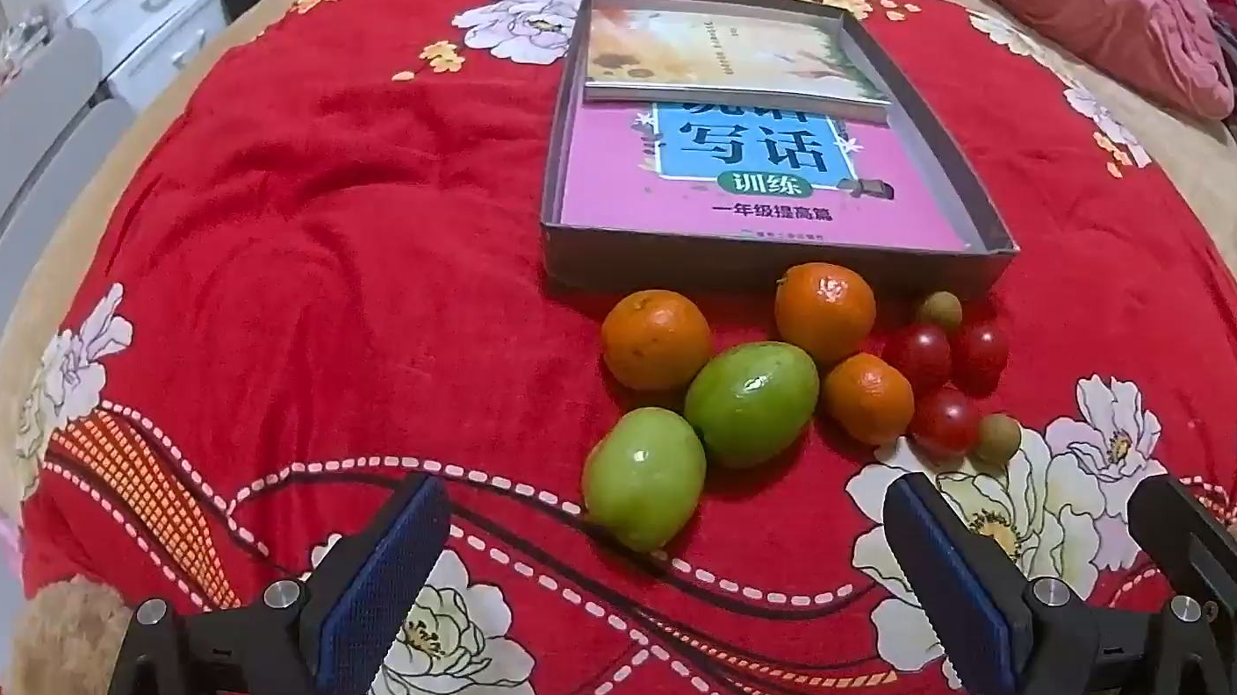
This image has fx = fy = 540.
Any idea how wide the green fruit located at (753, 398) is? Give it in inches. 1.9 inches
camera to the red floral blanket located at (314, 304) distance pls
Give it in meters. 0.210 meters
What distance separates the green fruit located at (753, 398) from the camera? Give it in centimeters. 18.3 centimeters
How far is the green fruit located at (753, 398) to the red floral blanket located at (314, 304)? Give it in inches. 7.8 inches
